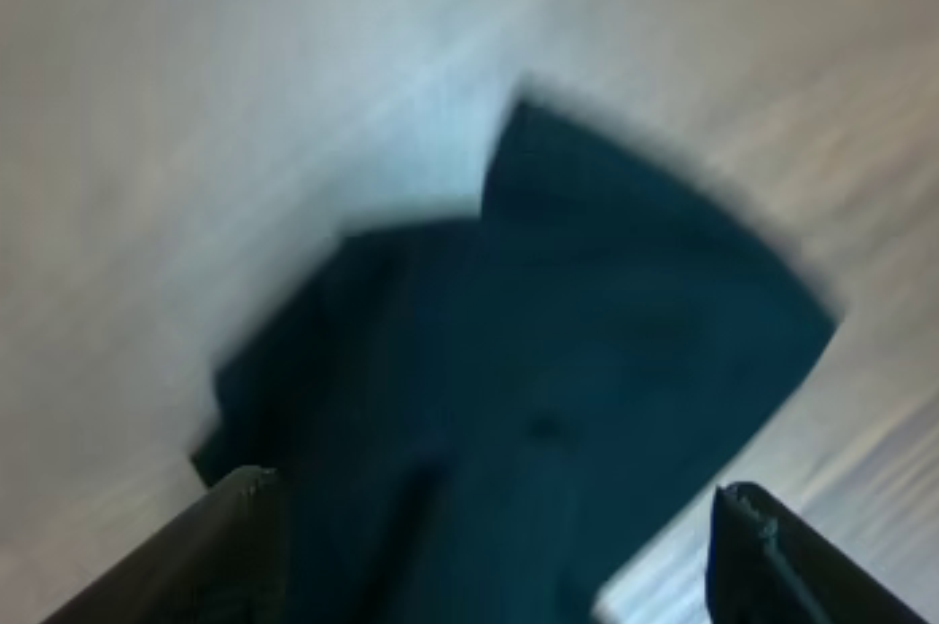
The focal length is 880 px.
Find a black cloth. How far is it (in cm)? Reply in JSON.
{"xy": [520, 367], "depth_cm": 42.8}
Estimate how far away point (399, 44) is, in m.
0.439
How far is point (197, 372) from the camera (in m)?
0.413
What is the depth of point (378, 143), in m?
0.433
